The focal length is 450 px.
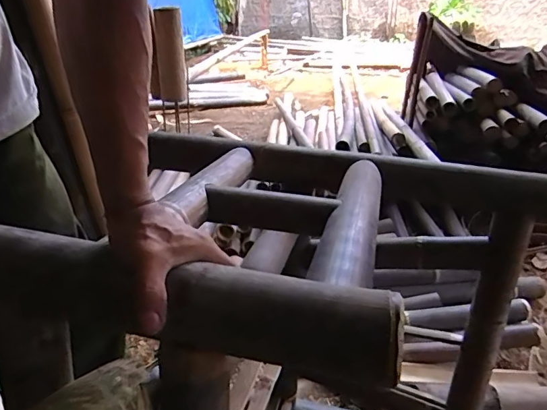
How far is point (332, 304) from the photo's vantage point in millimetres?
350

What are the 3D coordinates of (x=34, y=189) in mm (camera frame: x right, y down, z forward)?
(-268, -19, 517)

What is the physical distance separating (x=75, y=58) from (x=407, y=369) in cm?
109.6

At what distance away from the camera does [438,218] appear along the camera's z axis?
1.870 metres

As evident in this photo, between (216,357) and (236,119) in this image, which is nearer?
(216,357)

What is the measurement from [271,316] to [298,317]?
0.021 m

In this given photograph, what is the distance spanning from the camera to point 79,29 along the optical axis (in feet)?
1.210

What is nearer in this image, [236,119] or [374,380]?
[374,380]

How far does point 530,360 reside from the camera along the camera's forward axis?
1276 millimetres

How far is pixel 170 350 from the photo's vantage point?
39.2 cm

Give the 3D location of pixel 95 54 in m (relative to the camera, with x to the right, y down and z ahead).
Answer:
(-0.147, -0.125, 0.371)

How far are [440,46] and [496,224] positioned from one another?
1800mm

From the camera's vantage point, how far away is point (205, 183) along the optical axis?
0.612m

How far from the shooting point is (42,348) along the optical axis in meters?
0.455

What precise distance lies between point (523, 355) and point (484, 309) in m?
0.634

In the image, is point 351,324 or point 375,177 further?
point 375,177

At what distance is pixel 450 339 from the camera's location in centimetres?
86.7

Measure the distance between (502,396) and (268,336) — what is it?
0.935 meters

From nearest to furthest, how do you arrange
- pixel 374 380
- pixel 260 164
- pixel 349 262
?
1. pixel 374 380
2. pixel 349 262
3. pixel 260 164

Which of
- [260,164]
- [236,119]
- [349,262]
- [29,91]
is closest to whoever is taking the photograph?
[349,262]

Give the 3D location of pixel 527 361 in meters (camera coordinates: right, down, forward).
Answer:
(0.718, 0.438, 1.276)

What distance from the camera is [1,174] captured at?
0.490m

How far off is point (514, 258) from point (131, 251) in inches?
24.11
